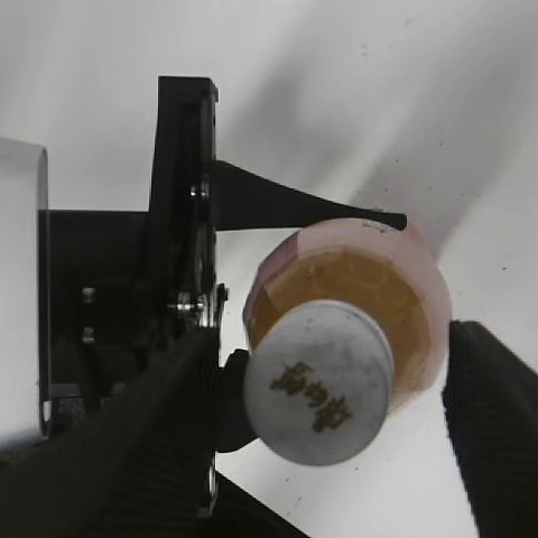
fingers to the small round white screw cap at (318, 381) how far That's about 18 mm.
